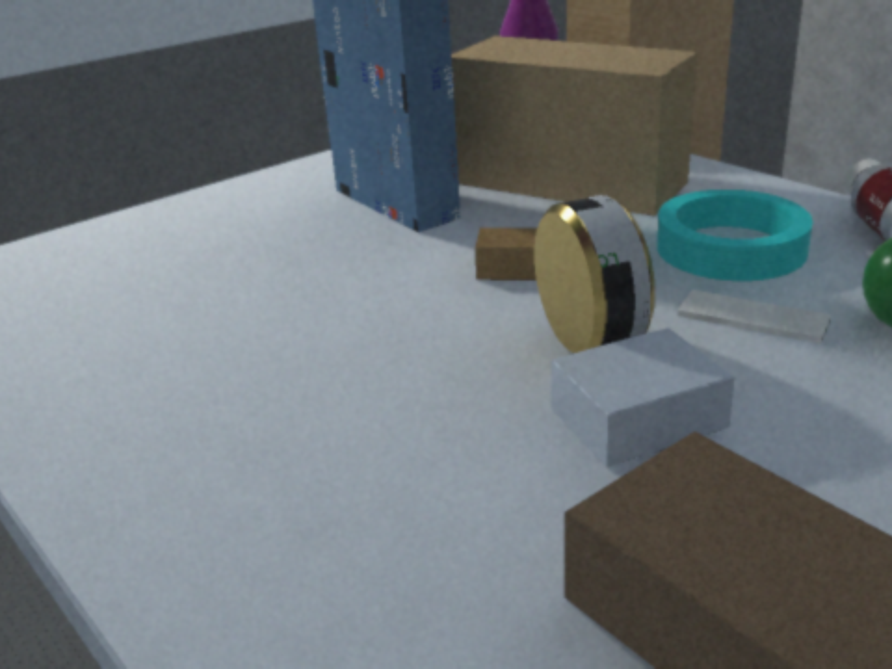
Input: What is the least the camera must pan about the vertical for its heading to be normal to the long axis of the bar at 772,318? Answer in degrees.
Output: Roughly 30 degrees
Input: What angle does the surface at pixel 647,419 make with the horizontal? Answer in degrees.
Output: Roughly 90 degrees
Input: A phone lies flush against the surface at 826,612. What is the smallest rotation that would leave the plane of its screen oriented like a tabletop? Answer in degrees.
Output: Roughly 0 degrees
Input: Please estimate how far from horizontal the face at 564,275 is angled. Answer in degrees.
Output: Roughly 90 degrees
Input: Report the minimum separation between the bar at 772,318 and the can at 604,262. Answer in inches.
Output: Roughly 1.7 inches
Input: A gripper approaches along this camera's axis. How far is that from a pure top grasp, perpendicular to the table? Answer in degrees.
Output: Roughly 61 degrees
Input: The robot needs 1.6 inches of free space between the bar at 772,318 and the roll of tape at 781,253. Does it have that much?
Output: No
